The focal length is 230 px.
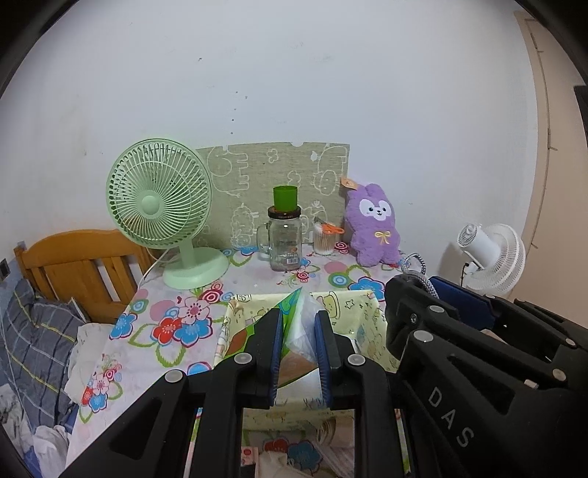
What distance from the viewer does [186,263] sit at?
496 mm

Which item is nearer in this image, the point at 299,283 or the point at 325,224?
the point at 299,283

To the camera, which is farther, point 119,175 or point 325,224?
point 325,224

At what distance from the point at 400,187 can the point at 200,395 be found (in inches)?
27.55

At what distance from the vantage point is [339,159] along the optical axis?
55.6 centimetres

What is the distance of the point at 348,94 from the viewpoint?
0.466 m

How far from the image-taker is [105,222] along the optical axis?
513mm

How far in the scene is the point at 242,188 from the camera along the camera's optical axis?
561mm

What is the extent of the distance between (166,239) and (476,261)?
0.884 metres

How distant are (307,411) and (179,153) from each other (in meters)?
0.395

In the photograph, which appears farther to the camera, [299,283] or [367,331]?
[299,283]

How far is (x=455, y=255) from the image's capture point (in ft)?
2.524

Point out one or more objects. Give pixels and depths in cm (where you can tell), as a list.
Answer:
- glass mug-jar (285,239)
- pale yellow fabric box (368,313): 29.3 cm
- soft tissue pack (300,331): 10.7 cm
- green desk fan (158,195): 31.5 cm
- wooden headboard (81,265)
- purple plush rabbit (375,224): 52.5 cm

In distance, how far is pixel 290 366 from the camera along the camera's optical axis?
10.0 centimetres

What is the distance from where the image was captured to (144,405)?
0.158ft

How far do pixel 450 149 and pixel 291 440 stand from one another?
0.849 metres

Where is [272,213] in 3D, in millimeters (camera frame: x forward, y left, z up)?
(465, 51, 91)

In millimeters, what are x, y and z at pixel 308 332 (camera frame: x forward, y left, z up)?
(110, -6, -38)
